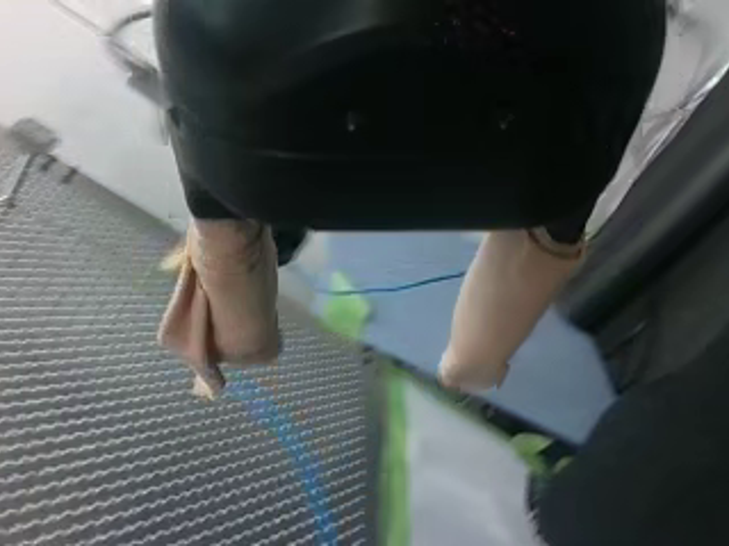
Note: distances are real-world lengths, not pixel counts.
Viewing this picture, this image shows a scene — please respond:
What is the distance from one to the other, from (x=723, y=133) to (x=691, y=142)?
0.252 ft

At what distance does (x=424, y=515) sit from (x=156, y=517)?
0.37m

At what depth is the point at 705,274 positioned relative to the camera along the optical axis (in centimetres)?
137.1

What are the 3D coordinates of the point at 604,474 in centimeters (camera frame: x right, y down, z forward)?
(34.2, 28.8, 100.0)

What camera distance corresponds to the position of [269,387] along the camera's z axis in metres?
0.84

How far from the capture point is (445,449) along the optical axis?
3.280ft

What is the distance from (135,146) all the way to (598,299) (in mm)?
983

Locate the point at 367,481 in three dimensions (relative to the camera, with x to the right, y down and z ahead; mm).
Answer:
(4, 250, 825)

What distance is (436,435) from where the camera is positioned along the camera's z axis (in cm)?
101.0

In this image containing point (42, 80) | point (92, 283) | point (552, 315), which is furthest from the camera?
point (552, 315)

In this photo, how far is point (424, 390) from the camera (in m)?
1.09

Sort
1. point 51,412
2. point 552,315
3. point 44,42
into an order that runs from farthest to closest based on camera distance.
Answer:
point 552,315 > point 44,42 > point 51,412

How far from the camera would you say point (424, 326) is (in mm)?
1184

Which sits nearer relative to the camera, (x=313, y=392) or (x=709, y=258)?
(x=313, y=392)

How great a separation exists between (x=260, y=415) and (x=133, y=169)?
0.48 metres

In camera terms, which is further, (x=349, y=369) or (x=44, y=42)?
(x=44, y=42)

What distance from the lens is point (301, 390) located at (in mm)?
883

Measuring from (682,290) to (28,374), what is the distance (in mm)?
1214

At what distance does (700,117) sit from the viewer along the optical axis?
1.49 metres

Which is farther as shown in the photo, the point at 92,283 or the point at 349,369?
the point at 349,369

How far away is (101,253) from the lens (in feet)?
2.72

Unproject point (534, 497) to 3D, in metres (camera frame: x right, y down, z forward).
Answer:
(0.263, 0.348, 1.080)

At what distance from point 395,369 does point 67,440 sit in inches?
22.52
